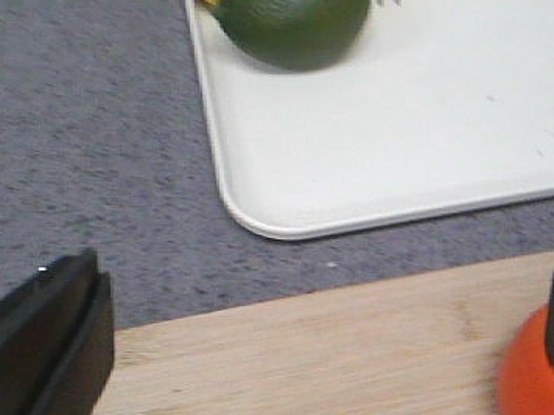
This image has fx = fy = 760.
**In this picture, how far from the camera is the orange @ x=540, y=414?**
Along the camera's viewing axis, the orange @ x=540, y=414 is 254 mm out.

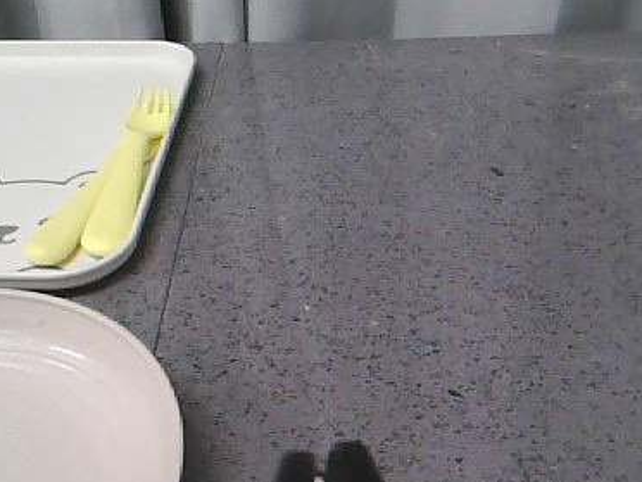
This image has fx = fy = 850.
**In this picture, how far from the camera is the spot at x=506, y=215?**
Along the camera's viewing axis, the spot at x=506, y=215 is 438 mm out.

